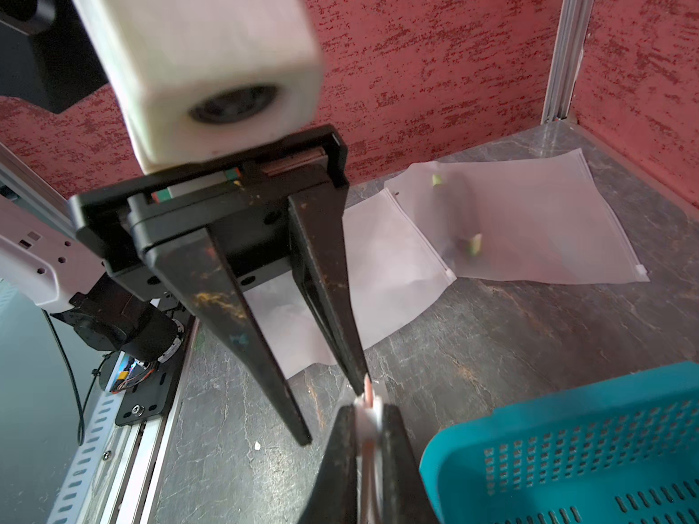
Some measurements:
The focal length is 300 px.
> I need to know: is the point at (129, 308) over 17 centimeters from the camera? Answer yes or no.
Yes.
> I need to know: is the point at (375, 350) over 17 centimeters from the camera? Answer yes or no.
Yes.
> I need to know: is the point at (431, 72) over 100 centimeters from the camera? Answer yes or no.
No.
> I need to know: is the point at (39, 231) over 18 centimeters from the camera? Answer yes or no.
Yes.
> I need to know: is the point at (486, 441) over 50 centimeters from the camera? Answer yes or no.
No.
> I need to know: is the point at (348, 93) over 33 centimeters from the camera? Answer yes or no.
Yes.
